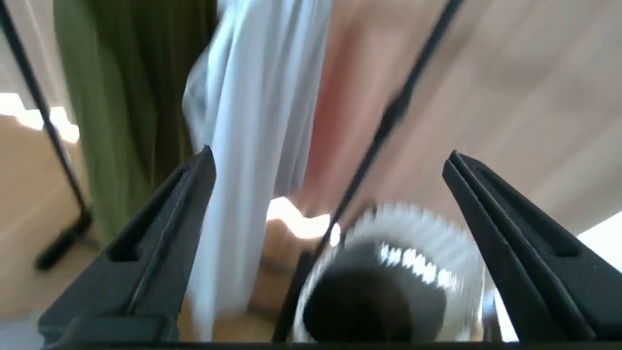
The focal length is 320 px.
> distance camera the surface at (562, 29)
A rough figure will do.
24 in
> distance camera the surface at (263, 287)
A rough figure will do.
42 in
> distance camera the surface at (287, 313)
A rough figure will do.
41 in
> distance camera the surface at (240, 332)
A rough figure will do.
38 in
